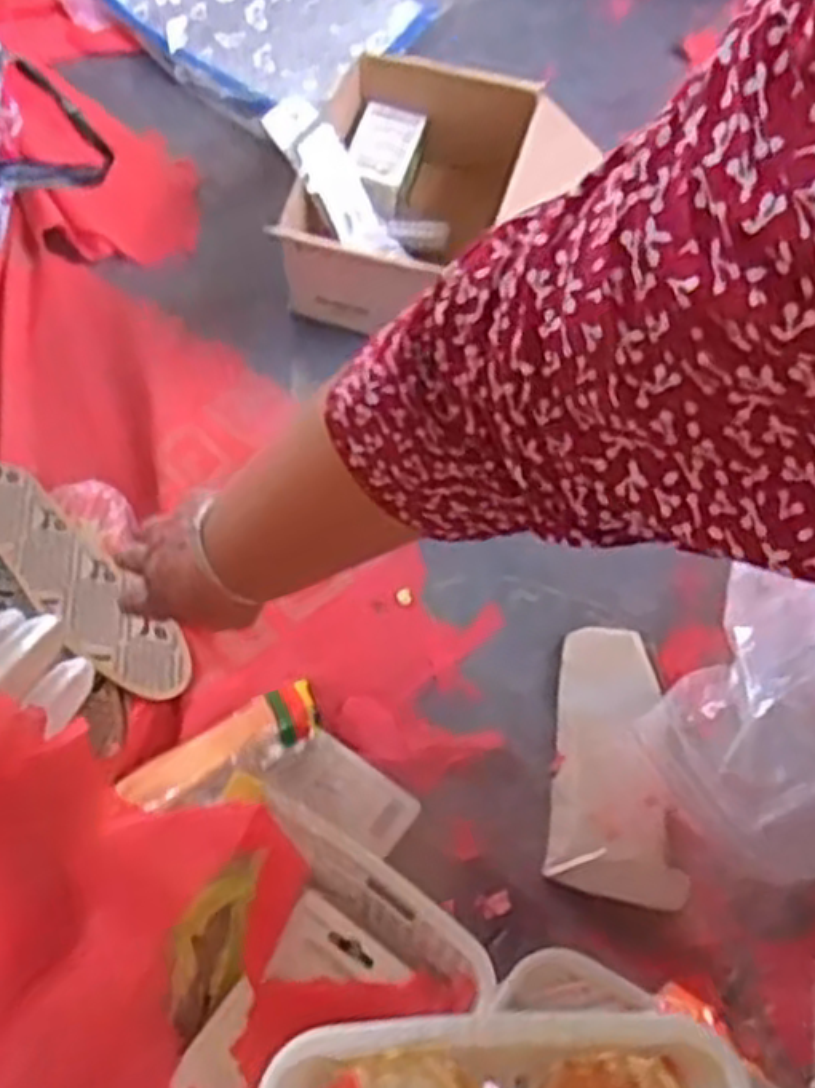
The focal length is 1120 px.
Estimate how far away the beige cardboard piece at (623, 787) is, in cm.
72.1
